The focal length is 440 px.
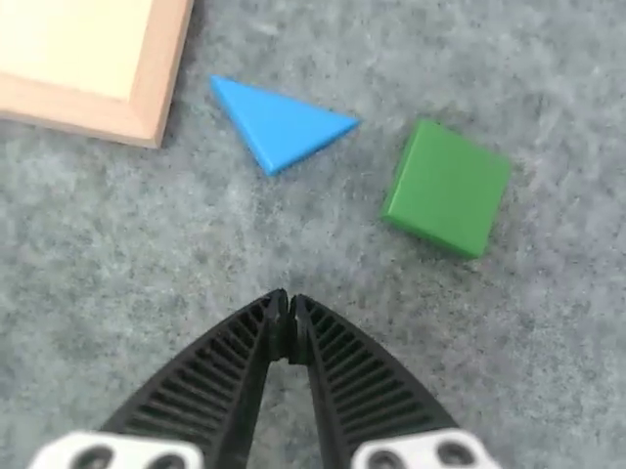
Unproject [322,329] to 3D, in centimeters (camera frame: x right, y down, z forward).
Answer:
(0.0, 2.5, 11.6)

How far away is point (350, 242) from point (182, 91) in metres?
0.07

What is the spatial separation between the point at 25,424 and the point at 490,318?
14.6cm

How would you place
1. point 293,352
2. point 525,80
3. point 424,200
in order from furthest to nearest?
point 525,80
point 424,200
point 293,352

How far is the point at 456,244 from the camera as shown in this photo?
0.469 ft

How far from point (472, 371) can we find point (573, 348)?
0.04m

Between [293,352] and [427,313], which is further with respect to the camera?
[427,313]

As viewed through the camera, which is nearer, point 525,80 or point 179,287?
point 179,287

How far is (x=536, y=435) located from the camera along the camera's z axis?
152 mm

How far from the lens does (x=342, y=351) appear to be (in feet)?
0.34

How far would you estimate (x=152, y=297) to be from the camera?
0.433ft

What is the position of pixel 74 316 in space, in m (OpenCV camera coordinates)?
(-0.071, 0.023, 0.127)

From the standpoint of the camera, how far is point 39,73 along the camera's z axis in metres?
0.13

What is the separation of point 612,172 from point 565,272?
0.04 m

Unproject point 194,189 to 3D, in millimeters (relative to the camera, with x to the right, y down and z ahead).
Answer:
(-40, -14, 138)

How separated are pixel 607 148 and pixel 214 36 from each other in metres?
0.15

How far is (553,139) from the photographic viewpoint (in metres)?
0.17

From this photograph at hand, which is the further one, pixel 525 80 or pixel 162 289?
pixel 525 80

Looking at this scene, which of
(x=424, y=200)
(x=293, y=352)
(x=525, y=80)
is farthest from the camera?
(x=525, y=80)

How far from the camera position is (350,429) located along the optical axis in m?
0.08

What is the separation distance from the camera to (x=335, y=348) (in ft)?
0.35

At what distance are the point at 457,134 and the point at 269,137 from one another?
69 millimetres

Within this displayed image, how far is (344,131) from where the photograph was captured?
14.5 centimetres
